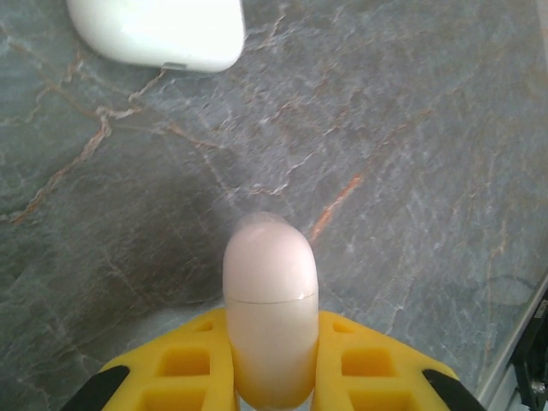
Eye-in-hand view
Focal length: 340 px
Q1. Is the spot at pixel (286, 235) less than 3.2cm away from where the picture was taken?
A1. Nope

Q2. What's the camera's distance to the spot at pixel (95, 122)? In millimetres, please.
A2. That's 107mm.

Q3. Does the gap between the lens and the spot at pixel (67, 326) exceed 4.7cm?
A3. Yep

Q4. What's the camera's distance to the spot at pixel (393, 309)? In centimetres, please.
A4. 20.2cm from the camera.

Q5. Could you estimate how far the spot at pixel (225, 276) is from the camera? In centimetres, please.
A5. The camera is 7.4cm from the spot at pixel (225, 276).

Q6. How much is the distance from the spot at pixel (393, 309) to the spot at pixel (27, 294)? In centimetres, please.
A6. About 18.3cm.

